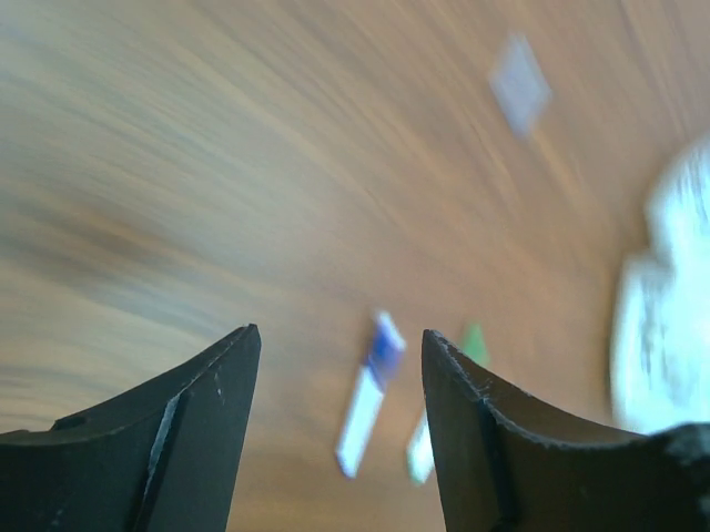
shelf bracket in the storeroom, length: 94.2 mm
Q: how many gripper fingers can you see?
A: There are two gripper fingers in view.
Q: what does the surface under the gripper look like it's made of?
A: It looks like wood, going by the streaky brown grain.
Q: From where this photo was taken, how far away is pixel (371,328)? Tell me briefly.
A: Pixel (371,328) sits about 29.1 cm away.
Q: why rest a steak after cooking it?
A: Resting lets the juices settle so less runs out when you cut it.
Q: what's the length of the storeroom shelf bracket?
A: 94.2 mm
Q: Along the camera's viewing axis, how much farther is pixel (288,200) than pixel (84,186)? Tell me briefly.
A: Approximately 5.1 cm.
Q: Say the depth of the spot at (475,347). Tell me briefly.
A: Somewhere near 35.4 cm.
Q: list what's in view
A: gripper fingers, brown surface, two thin objects with coloured ends, small pale diamond-shaped patch, white object at right
